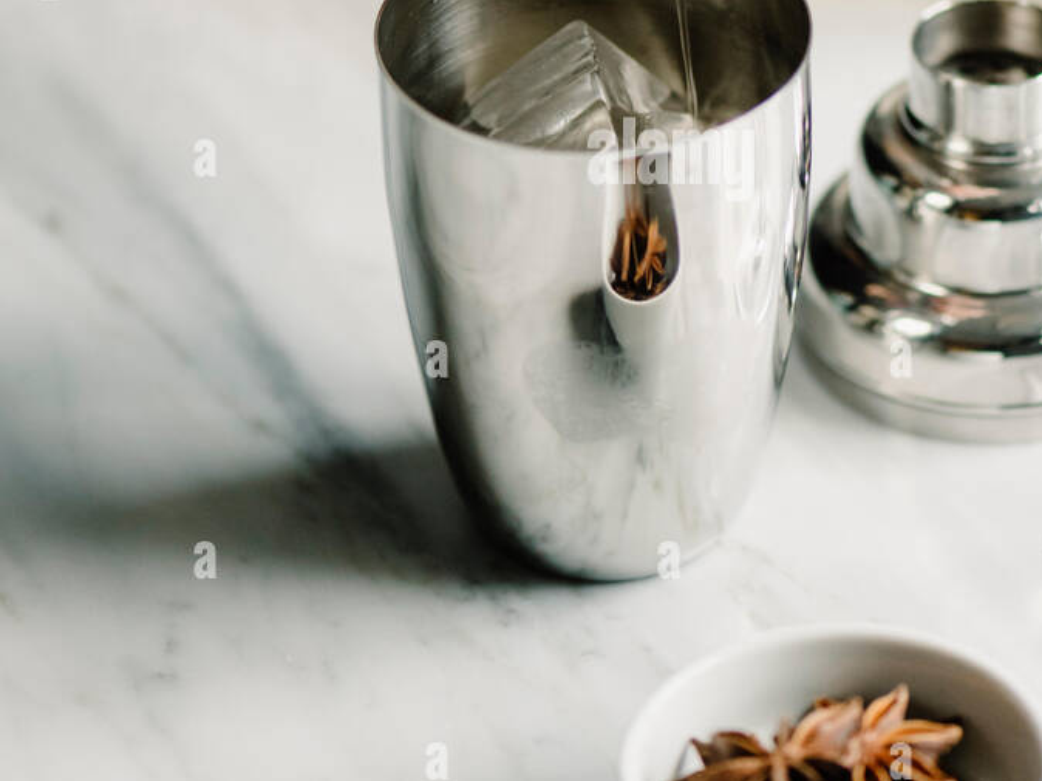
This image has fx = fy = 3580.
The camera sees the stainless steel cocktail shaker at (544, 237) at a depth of 71.2 cm.
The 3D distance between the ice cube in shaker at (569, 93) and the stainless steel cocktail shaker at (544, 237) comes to 4.6 cm.
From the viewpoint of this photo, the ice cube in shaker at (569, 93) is 74.7 cm away.
